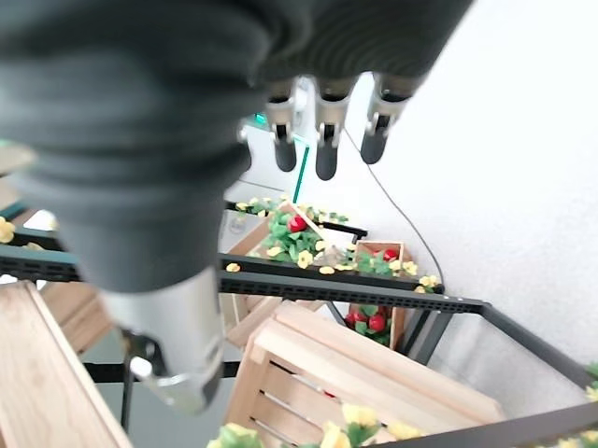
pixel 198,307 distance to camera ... 0.084 metres
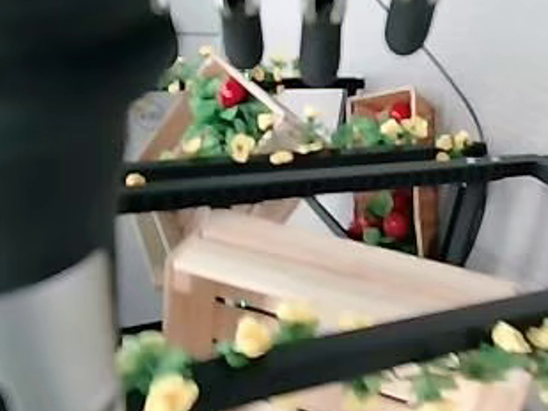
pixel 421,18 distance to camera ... 0.171 metres
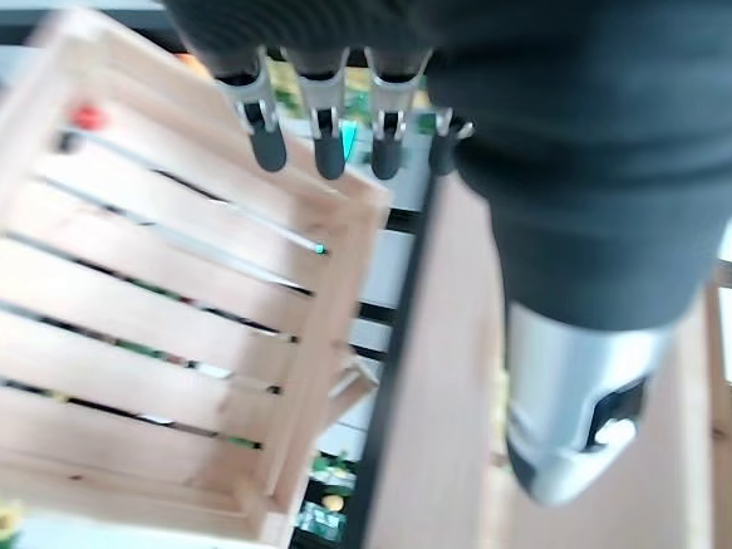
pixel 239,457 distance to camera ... 0.455 metres
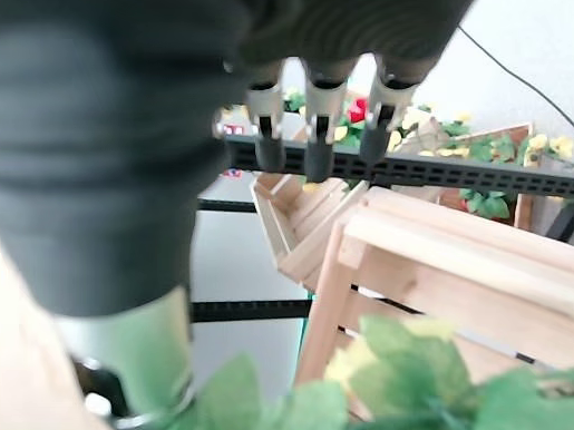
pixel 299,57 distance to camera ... 0.095 metres
